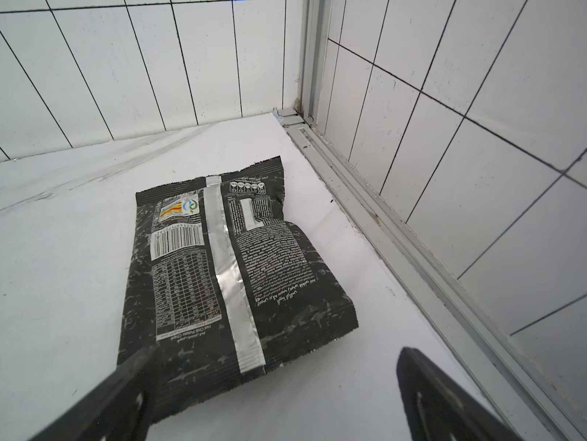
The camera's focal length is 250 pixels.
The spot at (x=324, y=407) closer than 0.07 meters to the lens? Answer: no
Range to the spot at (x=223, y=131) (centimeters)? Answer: That's 37.9 centimeters.
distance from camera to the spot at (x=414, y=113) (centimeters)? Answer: It's roughly 27.5 centimeters from the lens.
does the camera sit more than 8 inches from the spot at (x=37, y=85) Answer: yes
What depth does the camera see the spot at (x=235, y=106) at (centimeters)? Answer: The depth is 40.4 centimeters.
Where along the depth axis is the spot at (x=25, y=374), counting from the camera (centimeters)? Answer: Approximately 15.6 centimeters.
